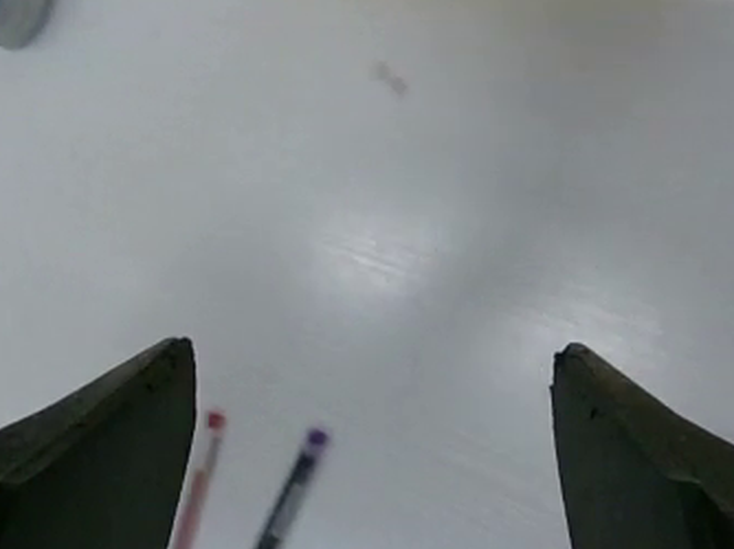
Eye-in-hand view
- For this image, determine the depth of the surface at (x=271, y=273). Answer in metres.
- About 0.482 metres from the camera.
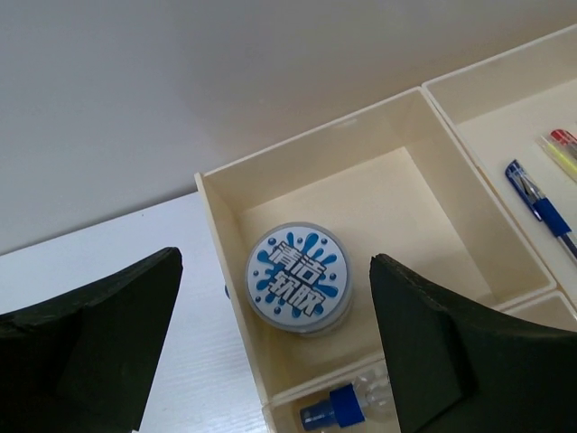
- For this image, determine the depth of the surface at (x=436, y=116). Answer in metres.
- About 0.229 metres from the camera.
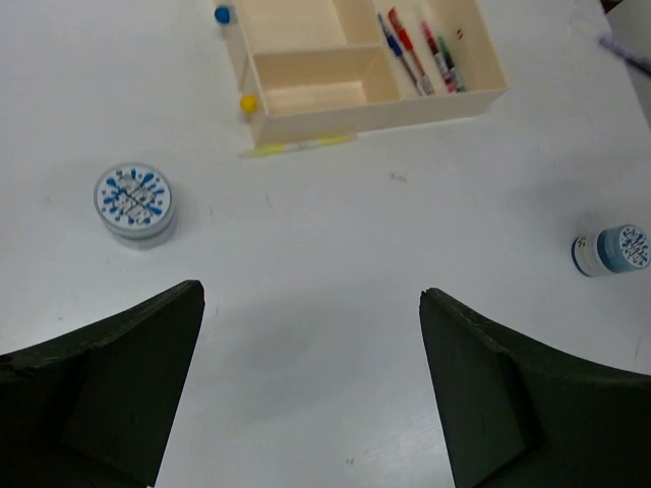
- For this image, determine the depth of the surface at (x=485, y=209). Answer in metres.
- About 0.555 metres from the camera.
